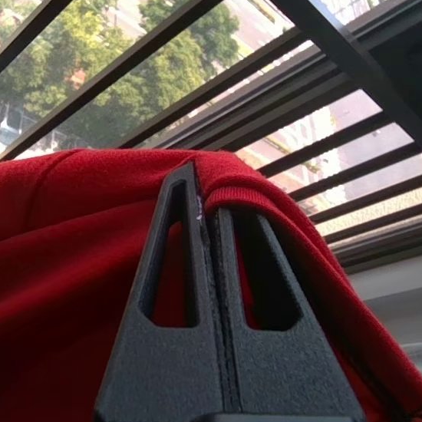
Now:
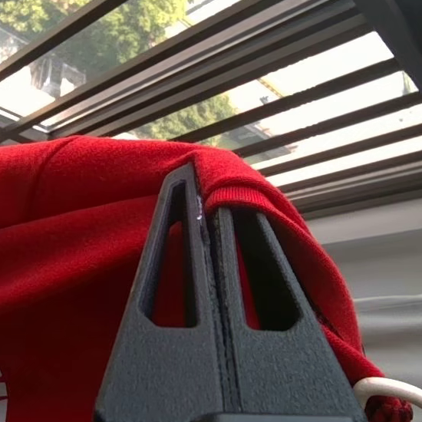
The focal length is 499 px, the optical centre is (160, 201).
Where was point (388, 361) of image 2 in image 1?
hidden
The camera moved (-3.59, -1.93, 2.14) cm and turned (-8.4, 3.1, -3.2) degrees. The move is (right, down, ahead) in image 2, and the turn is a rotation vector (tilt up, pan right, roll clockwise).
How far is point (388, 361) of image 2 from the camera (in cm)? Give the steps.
Match in image 1: hidden, so can't triangulate
Depth by eye ≈ 89.5 cm
